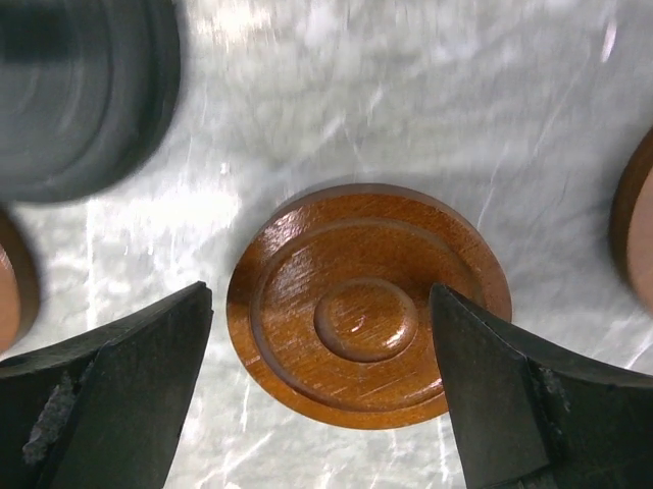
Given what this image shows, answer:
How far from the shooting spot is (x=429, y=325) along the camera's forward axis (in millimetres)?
155

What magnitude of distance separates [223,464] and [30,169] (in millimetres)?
170

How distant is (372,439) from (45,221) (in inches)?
6.92

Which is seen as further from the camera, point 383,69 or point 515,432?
point 383,69

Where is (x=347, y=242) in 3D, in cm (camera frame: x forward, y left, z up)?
(14.2, -0.5, 0.0)

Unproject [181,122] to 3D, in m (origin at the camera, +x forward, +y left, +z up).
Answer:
(0.140, 0.054, 0.042)

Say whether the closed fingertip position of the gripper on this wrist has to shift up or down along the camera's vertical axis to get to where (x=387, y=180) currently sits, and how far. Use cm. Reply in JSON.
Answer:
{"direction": "up", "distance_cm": 4.0}

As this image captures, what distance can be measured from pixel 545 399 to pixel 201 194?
12.7 centimetres

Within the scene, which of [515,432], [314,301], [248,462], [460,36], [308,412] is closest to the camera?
[515,432]

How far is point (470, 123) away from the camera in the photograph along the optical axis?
133mm

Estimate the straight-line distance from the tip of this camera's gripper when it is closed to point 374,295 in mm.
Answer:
21

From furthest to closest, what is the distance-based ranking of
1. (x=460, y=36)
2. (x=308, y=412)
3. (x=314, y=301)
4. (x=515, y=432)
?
(x=308, y=412)
(x=314, y=301)
(x=460, y=36)
(x=515, y=432)

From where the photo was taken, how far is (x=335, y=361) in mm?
164

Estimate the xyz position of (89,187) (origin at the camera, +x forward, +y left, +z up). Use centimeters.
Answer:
(13.8, 8.5, 1.9)

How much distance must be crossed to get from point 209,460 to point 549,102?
228mm

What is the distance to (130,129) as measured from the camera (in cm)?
12.5

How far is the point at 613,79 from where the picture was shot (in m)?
0.124

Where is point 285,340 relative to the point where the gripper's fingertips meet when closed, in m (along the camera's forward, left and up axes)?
(0.012, 0.014, -0.021)

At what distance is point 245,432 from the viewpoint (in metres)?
0.202

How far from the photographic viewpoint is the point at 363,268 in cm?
14.6

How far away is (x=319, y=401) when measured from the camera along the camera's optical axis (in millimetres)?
174

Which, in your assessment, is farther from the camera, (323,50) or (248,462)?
(248,462)

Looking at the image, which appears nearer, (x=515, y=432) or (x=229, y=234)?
(x=515, y=432)

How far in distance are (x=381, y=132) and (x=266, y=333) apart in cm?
8.8

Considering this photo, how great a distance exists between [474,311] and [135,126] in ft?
0.383

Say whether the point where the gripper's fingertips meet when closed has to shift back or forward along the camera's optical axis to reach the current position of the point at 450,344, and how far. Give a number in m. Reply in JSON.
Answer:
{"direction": "back", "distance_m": 0.027}

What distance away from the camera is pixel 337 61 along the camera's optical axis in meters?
0.128
